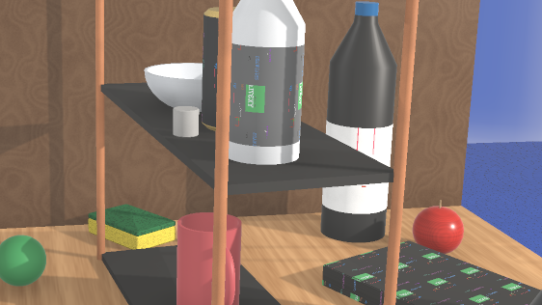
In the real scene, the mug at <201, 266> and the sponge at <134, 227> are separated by 10.1 inches, point to point.
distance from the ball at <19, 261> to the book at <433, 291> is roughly 17.7 inches
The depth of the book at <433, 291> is 38.8 inches.
